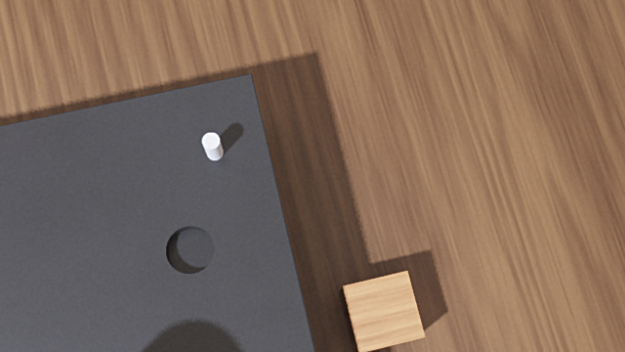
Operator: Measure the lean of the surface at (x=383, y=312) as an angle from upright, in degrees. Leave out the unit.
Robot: 90
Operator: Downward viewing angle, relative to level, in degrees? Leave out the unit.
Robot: 76
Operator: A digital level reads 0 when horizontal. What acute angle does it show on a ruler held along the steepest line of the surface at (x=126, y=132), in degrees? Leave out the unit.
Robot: 0
